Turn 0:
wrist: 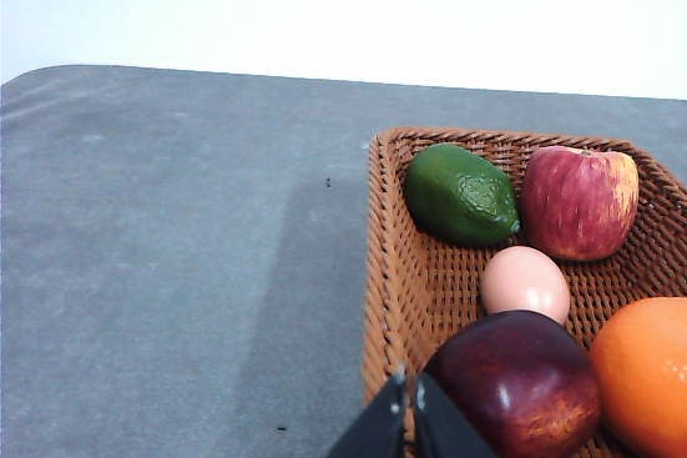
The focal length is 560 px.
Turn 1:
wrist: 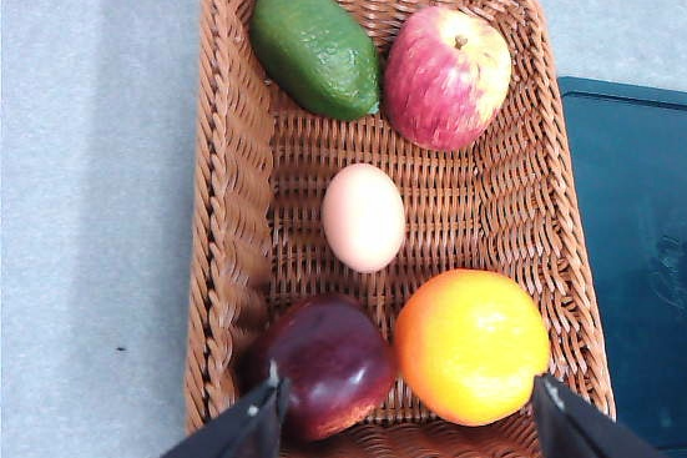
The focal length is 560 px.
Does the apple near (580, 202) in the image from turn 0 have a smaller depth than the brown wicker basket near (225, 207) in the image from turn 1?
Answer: No
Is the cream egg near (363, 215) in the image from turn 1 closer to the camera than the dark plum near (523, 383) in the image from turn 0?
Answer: No
